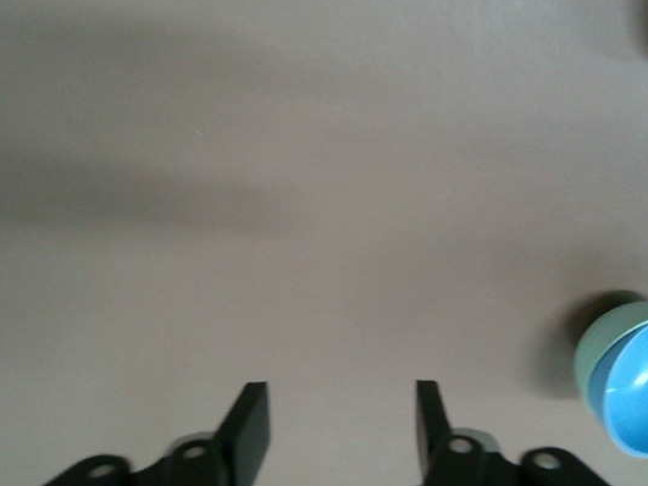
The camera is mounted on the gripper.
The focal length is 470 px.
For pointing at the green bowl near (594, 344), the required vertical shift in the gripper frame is down.
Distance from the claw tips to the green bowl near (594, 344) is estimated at 13.4 inches.
